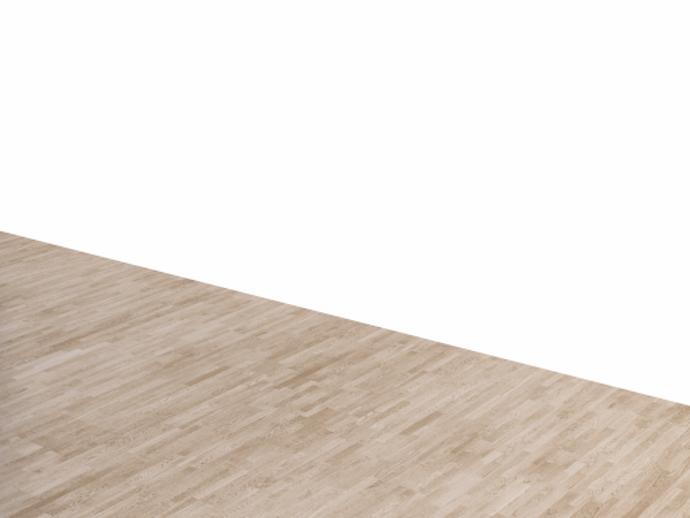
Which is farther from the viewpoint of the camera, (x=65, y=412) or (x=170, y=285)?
(x=170, y=285)

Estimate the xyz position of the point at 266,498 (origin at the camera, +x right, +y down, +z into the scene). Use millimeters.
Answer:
(-205, 627, 3199)

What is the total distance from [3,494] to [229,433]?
67cm

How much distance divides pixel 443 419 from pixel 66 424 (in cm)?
114

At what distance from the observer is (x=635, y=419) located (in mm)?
3630

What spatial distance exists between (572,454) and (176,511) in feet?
3.66

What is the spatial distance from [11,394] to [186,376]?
561 millimetres

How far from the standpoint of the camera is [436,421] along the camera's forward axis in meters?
3.64

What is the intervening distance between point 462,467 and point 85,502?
3.34 feet

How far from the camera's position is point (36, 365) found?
411 cm

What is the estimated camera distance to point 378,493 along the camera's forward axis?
10.6 feet

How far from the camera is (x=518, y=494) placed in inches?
126

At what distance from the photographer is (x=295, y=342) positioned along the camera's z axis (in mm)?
4283

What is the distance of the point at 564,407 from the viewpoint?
372 centimetres

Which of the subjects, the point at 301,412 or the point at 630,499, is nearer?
the point at 630,499

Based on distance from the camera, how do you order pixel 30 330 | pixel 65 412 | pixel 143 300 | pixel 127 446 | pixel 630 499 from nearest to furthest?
1. pixel 630 499
2. pixel 127 446
3. pixel 65 412
4. pixel 30 330
5. pixel 143 300

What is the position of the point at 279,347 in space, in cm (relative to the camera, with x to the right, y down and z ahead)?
(-23, 31, 424)

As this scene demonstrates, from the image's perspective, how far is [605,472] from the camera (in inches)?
130

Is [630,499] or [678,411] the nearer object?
[630,499]

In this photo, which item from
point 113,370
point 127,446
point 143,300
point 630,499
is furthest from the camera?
point 143,300

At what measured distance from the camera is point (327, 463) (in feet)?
11.1

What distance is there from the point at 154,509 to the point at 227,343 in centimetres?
118

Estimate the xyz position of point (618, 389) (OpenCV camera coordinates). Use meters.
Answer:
(0.87, 0.41, 3.84)
